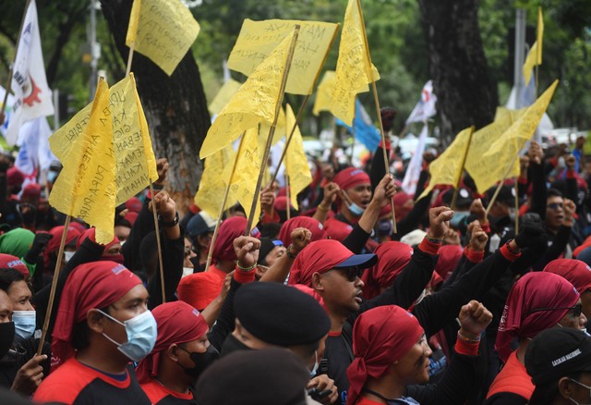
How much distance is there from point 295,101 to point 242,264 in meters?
34.3

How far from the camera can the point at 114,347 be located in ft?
12.3

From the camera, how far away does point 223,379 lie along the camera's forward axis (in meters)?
2.54

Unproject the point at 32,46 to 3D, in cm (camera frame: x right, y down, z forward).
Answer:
(-292, -173, 1004)

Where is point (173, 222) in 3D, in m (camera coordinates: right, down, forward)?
(-0.72, 0.12, 5.32)

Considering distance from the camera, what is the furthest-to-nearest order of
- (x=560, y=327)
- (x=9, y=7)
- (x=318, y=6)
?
(x=318, y=6), (x=9, y=7), (x=560, y=327)

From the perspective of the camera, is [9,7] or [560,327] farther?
[9,7]

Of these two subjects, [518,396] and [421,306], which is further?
[421,306]

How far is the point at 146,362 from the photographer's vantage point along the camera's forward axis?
4211mm

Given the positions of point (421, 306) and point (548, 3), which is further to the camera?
point (548, 3)

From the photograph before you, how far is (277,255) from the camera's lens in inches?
233

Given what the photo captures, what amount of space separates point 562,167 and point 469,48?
274 centimetres

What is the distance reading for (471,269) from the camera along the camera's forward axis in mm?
5336

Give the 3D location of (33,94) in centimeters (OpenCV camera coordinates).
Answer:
(-285, -117, 984)

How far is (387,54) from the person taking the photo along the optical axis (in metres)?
43.2

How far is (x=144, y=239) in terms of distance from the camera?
619 cm

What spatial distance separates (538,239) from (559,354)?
169 centimetres

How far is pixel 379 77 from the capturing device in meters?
6.85

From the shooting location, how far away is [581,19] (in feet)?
55.7

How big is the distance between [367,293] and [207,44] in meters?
31.4

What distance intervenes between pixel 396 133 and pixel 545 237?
4288cm

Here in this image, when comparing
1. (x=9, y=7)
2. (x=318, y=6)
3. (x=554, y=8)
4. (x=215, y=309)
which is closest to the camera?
(x=215, y=309)

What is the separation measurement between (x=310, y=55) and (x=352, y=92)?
45 centimetres
